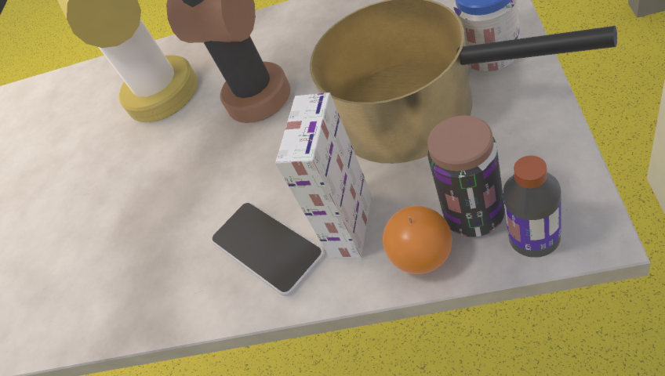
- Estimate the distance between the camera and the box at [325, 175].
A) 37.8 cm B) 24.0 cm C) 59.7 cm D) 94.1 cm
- C
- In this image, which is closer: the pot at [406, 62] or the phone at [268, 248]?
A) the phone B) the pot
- A
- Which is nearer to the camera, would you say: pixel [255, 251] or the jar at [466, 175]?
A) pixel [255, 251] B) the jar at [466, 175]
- B
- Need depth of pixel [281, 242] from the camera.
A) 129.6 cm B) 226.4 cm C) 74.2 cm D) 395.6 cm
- C
